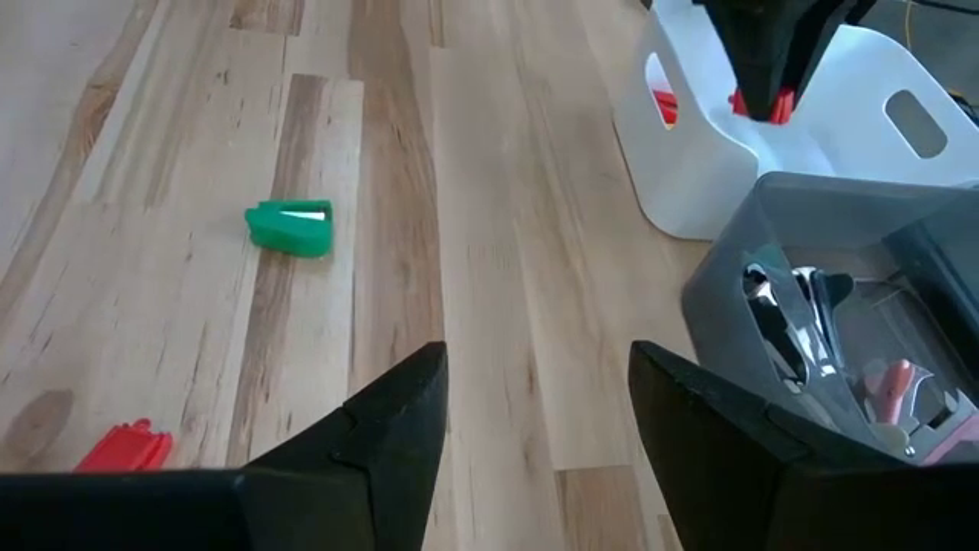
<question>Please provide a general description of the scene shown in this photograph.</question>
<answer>The photograph shows a light wooden surface with a few small coloured plastic items resting on it, viewed between two black gripper fingers. On the right are a white container and a grey one holding assorted objects, some of them metallic. Another black gripper is holding a red item above the white container.</answer>
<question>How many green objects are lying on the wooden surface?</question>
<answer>One green object.</answer>
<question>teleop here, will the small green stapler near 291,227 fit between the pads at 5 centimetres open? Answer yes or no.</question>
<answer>Yes.</answer>
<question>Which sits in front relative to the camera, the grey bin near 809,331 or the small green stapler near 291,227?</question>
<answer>The grey bin.</answer>
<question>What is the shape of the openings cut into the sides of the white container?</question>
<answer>Elongated ovals with rounded ends.</answer>
